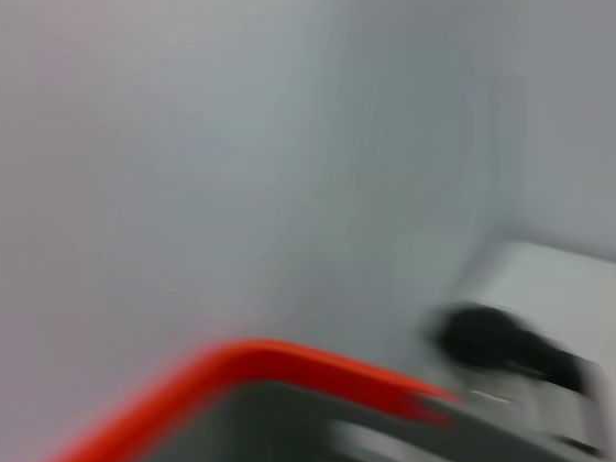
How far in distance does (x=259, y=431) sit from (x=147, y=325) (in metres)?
0.12

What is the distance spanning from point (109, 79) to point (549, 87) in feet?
2.02

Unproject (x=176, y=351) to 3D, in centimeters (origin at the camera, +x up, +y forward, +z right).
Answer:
(-6.3, 35.2, -6.9)

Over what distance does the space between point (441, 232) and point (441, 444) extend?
10.36 inches

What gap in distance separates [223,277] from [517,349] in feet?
0.79

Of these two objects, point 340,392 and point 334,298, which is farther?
point 334,298

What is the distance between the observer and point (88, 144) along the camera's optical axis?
28.0cm

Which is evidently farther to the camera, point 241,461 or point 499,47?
point 499,47

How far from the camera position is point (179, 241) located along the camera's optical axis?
0.33m

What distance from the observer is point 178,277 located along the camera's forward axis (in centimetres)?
33.9

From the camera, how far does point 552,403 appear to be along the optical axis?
498 millimetres

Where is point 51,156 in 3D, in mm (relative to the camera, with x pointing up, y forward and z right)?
(29, 268, -102)

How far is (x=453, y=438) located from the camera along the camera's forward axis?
1.177 feet

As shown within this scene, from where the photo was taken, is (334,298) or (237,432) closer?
(237,432)

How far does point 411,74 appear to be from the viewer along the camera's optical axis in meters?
0.49

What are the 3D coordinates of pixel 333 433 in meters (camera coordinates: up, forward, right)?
(-0.122, 0.403, 0.015)

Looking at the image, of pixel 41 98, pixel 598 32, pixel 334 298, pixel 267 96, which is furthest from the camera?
pixel 598 32

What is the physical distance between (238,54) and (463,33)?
28.2 centimetres

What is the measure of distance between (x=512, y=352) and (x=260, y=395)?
199mm

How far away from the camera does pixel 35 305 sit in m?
0.28

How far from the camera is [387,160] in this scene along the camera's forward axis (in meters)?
0.49

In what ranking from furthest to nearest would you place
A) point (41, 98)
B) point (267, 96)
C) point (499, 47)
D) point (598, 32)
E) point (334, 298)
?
point (598, 32) > point (499, 47) > point (334, 298) > point (267, 96) > point (41, 98)

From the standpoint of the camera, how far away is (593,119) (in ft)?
2.52
